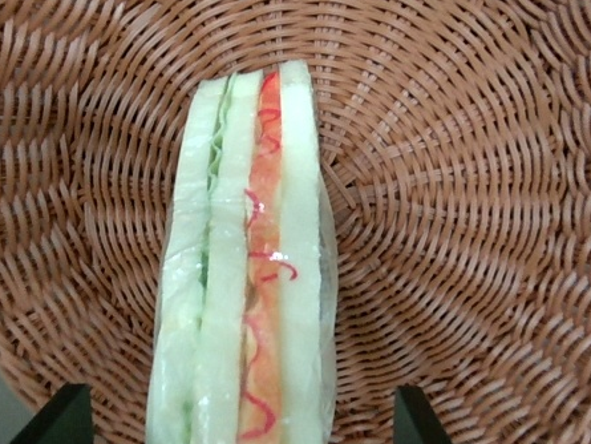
<question>Depth reading at point (477, 386)?</question>
<answer>Roughly 9.3 inches.</answer>
<question>How far does point (517, 126) lie from the point of view of this shot?</question>
<answer>About 8.5 inches.</answer>
<question>Distance of point (412, 261) from the lens?</question>
<answer>Maybe 9.1 inches.</answer>
<question>Of the two, point (201, 442) and point (323, 218), which is closest to the camera?</question>
<answer>Pretty sure it's point (201, 442).</answer>
<question>Distance of point (153, 63) from the lens?</question>
<answer>I'd estimate 8.6 inches.</answer>
<question>What's the distance to point (274, 76) from the camera position?</question>
<answer>7.6 inches from the camera.</answer>
<question>So how far is point (477, 386) from point (201, 442)?</question>
<answer>I'd say 5.9 inches.</answer>
